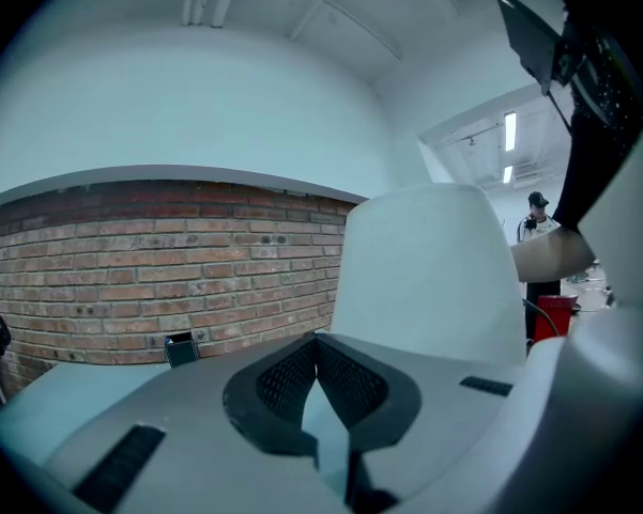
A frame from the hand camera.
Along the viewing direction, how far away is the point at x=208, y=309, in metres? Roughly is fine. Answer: ~0.50 m
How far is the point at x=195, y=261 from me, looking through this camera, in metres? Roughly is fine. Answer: ~0.50 m
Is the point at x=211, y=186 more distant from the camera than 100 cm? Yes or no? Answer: no
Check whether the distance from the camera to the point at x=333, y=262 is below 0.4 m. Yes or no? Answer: no
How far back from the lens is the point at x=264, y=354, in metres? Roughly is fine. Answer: ~0.08 m
